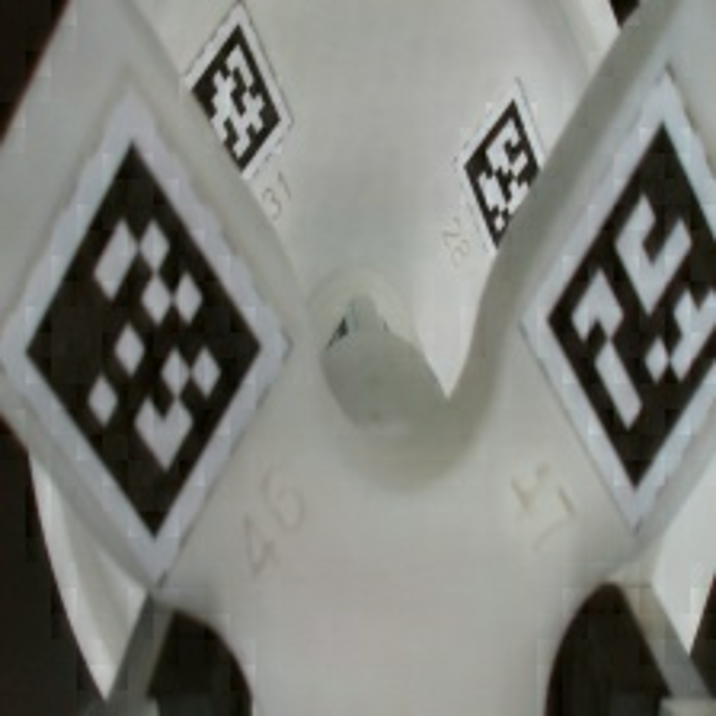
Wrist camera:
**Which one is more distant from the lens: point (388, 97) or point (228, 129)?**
point (388, 97)

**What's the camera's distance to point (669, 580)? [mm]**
170

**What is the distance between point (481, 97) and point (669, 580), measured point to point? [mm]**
111

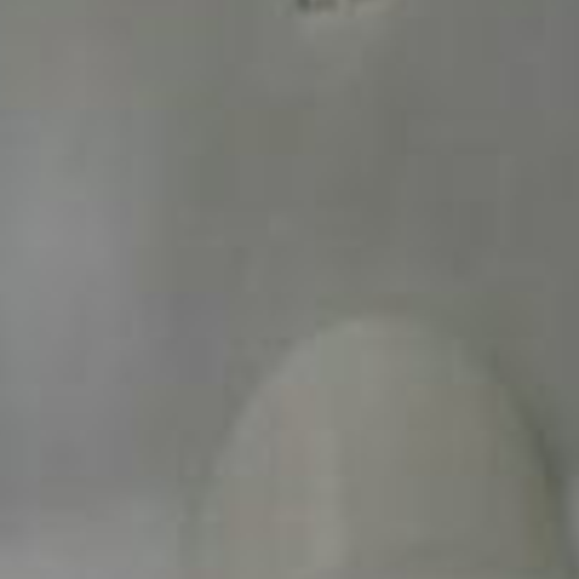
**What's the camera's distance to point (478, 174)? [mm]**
92

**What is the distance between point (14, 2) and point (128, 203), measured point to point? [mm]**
15

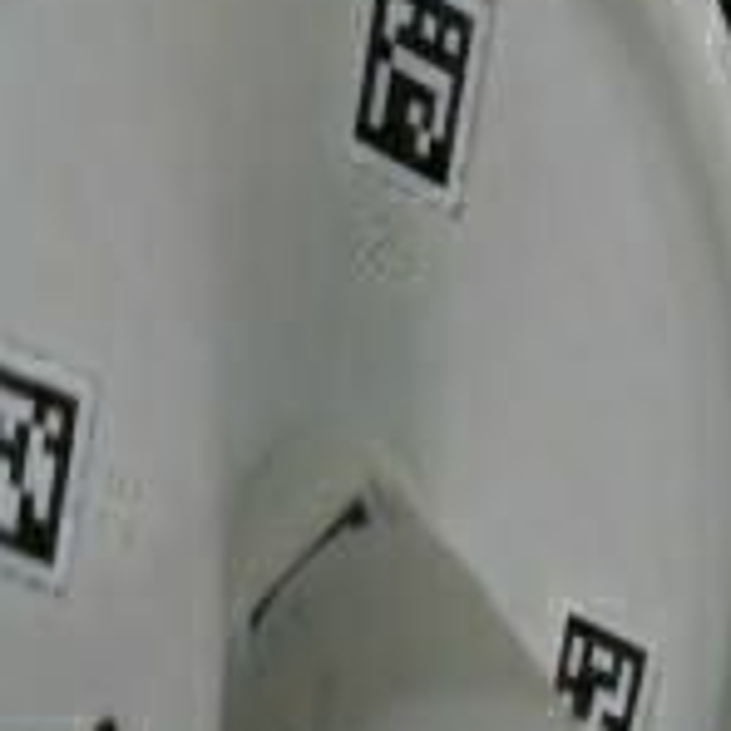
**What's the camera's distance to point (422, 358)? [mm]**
163

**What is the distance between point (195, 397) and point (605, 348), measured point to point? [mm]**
87

